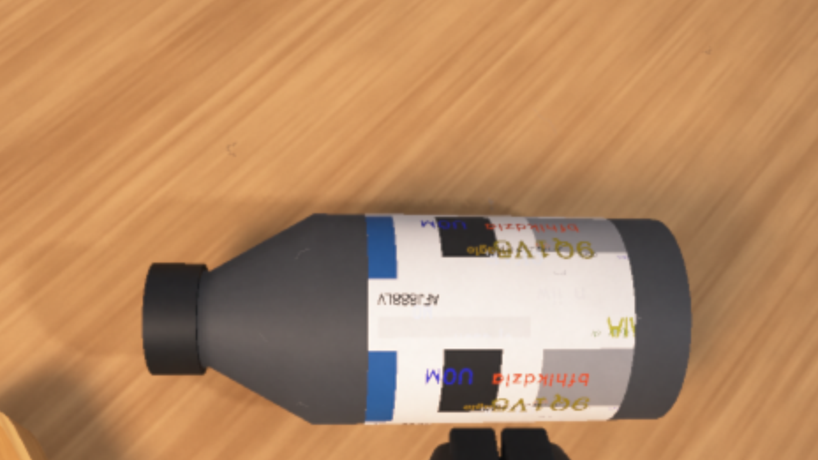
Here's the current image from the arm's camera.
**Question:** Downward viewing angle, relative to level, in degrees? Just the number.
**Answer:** 64

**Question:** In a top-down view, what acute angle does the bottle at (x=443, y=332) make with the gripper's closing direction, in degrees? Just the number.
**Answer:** 2

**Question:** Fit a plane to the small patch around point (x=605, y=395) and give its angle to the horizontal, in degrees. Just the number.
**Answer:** 65

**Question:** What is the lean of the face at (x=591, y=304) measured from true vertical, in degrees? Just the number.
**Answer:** 77

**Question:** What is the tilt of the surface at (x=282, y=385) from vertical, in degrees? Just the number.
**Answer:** 23

